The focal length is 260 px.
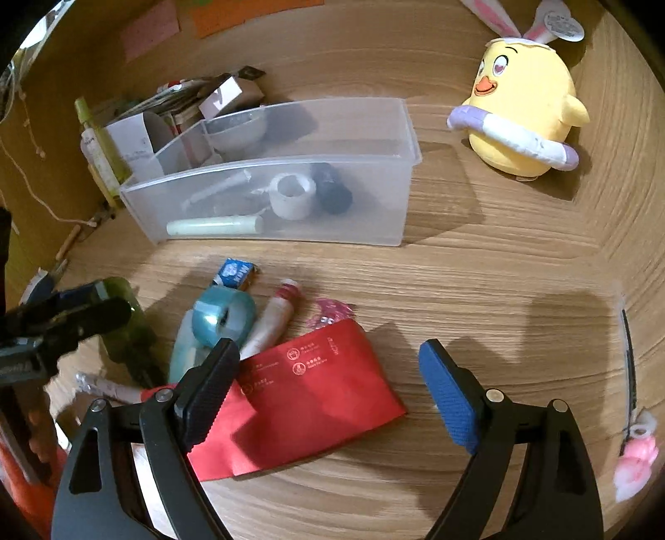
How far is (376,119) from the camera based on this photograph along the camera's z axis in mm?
240

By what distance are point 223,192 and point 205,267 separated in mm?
67

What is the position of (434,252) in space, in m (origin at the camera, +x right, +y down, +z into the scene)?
(0.079, -0.017, 0.178)

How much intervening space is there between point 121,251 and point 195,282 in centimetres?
15.9

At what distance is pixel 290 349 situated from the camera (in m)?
0.112

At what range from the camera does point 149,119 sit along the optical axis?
22.9 cm

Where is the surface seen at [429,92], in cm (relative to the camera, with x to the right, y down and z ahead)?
(14.8, -26.7, 28.0)

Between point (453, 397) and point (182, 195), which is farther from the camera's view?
point (182, 195)

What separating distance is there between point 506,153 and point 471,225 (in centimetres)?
9.8

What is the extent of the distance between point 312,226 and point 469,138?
0.218 metres

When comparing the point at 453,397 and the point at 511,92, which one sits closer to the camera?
the point at 453,397

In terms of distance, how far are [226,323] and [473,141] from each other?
299 millimetres

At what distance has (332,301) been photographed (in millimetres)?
160

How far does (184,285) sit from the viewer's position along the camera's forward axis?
0.191m

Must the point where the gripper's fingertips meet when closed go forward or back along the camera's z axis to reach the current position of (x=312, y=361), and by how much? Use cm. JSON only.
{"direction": "back", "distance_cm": 2.0}

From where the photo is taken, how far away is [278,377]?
0.345 feet

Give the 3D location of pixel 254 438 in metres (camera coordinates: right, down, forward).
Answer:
(-0.031, 0.070, 0.091)

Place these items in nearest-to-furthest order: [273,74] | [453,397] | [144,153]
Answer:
[453,397] < [144,153] < [273,74]

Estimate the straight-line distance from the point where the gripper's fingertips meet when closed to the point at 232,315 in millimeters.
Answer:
57

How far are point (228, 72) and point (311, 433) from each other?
0.469 meters

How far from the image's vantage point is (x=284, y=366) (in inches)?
4.24

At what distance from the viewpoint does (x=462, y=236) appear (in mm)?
185

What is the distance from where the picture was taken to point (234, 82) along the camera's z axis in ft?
0.842

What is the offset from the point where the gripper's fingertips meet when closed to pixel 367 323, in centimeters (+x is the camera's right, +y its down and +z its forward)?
(2.3, -0.8, 2.2)

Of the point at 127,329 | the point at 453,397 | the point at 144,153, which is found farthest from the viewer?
the point at 144,153

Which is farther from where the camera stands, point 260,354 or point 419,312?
point 419,312

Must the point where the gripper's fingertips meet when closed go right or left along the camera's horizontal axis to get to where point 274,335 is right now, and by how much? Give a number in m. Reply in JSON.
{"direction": "left", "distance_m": 0.032}
